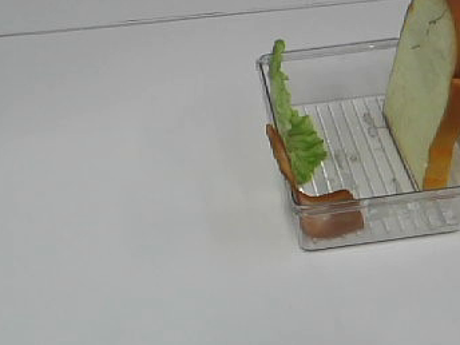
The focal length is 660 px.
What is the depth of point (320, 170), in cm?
53.1
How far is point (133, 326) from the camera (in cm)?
43.6
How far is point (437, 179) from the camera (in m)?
0.484
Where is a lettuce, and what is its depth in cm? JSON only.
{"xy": [304, 146], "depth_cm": 53.0}
